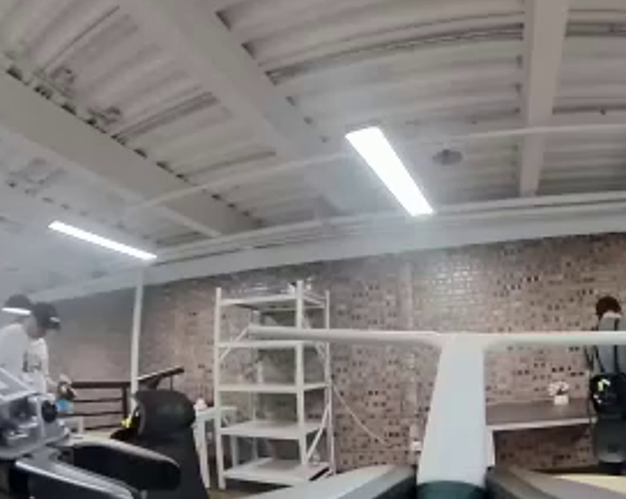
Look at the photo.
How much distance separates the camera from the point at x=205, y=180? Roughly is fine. 11 feet
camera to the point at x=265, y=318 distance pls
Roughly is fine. 13 feet
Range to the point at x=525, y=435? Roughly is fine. 8 feet
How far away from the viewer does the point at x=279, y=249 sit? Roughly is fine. 13 feet
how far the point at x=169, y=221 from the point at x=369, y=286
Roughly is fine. 8 feet
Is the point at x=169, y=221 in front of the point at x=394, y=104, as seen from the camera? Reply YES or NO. NO
